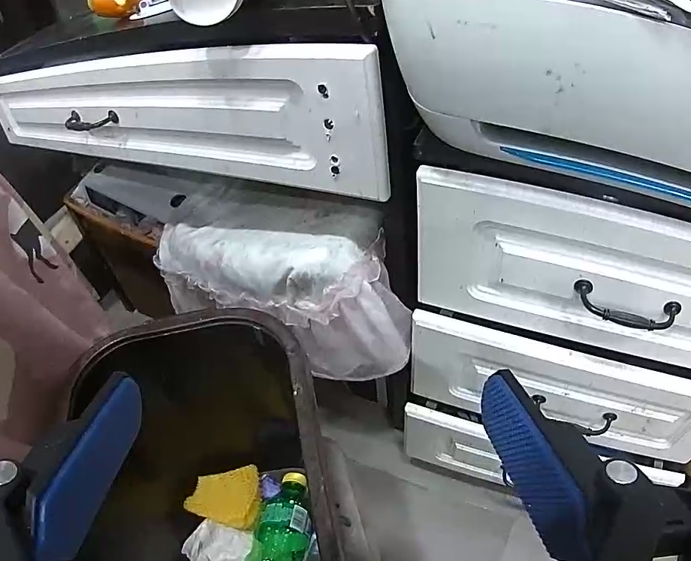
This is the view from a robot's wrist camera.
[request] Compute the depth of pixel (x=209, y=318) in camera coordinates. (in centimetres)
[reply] 38.1cm.
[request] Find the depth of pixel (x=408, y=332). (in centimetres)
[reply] 52.9cm.
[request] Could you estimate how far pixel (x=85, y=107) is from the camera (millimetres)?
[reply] 510mm.
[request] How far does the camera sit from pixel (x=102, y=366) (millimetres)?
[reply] 364mm.
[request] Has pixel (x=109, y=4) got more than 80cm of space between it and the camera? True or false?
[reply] False.
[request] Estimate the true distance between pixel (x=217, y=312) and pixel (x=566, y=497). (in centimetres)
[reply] 34.7cm.
